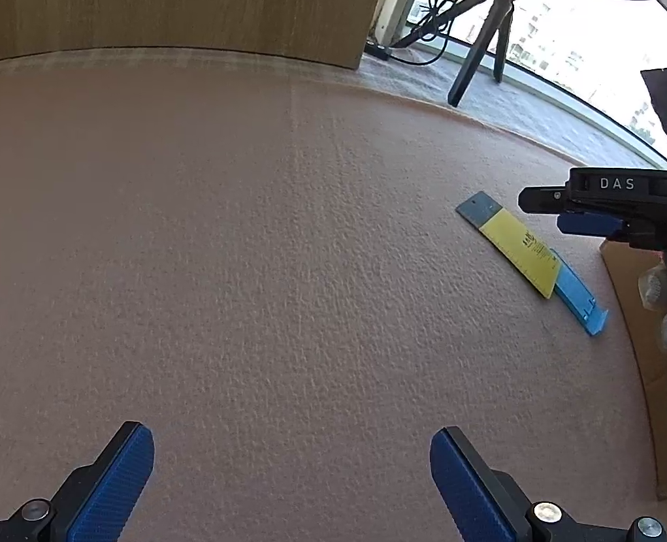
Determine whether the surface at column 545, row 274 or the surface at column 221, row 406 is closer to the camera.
Closer: the surface at column 221, row 406
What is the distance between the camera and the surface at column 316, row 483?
0.161 m.
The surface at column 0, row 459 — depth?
It's 0.119 m away.
